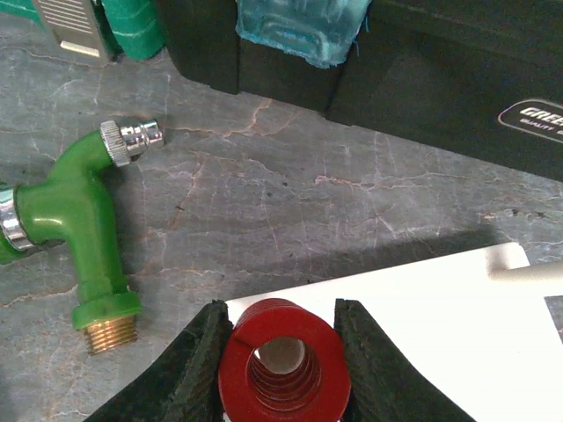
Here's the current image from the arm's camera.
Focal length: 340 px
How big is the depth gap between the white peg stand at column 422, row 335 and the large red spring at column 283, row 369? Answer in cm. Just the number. 5.7
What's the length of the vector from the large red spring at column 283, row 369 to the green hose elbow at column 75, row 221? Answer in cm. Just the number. 11.5
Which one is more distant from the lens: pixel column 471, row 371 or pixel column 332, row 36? pixel column 471, row 371
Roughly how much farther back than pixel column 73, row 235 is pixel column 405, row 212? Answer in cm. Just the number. 4.3
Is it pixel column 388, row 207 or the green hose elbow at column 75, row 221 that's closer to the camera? green hose elbow at column 75, row 221
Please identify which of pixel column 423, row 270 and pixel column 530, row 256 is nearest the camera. pixel column 423, row 270
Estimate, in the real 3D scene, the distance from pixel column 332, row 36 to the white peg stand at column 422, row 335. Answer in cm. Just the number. 13.6
